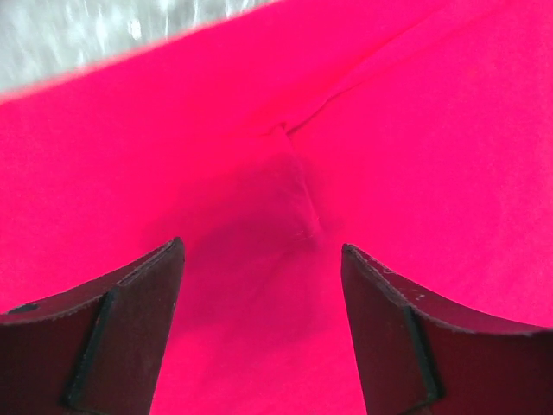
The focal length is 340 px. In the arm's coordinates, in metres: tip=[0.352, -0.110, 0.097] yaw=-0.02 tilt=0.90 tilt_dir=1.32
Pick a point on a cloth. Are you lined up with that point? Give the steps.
Cloth: pixel (292, 130)
Where the gripper would land if lowered straight down: (234, 234)
Error right in the image ≈ 0.039 m
Error up in the image ≈ 0.072 m
Image right, in the arm's axes = (cos(yaw), sin(yaw)) = (cos(-0.02), sin(-0.02)) = (1.000, -0.020)
Image up, in the arm's axes = (-sin(yaw), cos(yaw)) = (0.020, 1.000)
Move = error right * image right + error up * image up = 0.039 * (1.000, -0.020) + 0.072 * (0.020, 1.000) = (0.040, 0.071) m
Target = tip + move = (0.352, -0.110) + (0.040, 0.071) = (0.392, -0.039) m
Length of the move = sqrt(0.040^2 + 0.071^2) = 0.081 m
Lined up (within 0.02 m)? 0.081 >= 0.02, so no
